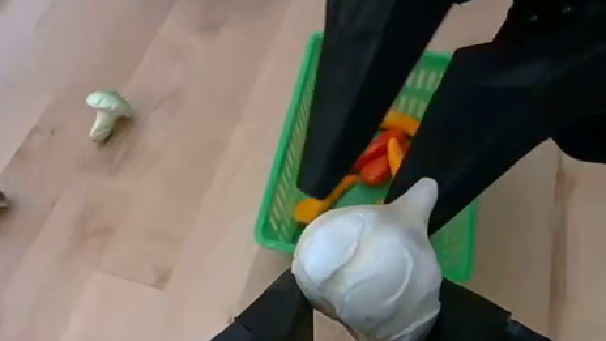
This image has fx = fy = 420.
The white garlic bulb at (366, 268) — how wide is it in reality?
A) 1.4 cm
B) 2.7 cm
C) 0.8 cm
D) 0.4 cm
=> B) 2.7 cm
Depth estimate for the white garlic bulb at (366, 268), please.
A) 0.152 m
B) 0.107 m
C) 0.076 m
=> C) 0.076 m
